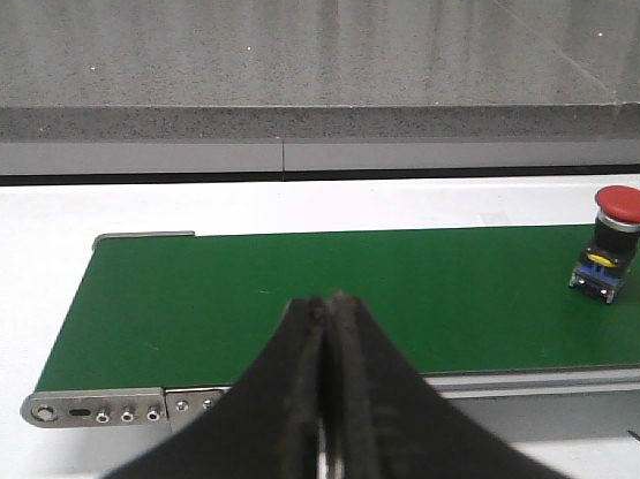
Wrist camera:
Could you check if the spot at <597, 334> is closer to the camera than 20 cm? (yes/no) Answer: No
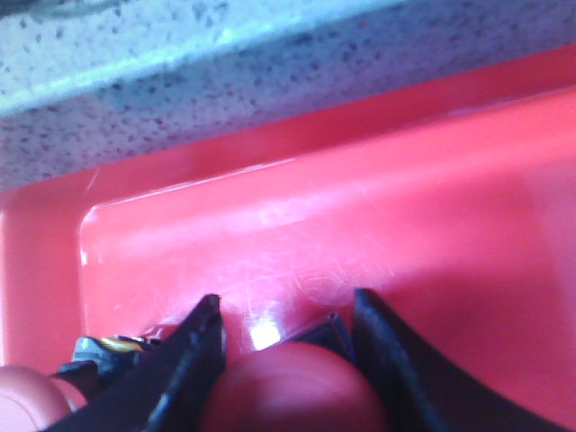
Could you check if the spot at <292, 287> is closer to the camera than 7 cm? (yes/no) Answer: No
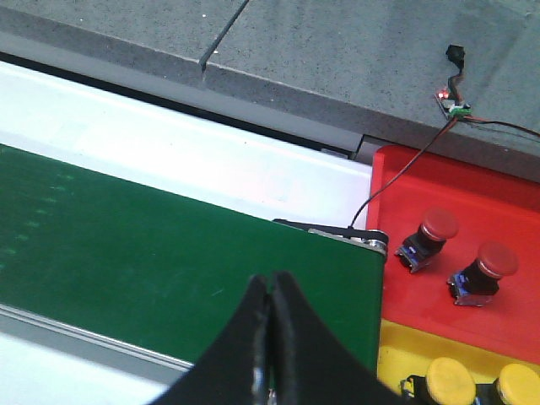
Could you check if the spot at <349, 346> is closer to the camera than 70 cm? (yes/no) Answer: Yes
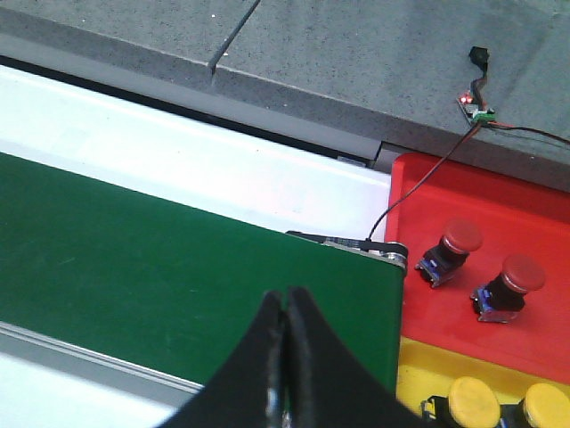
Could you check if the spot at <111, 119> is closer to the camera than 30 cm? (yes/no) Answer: No
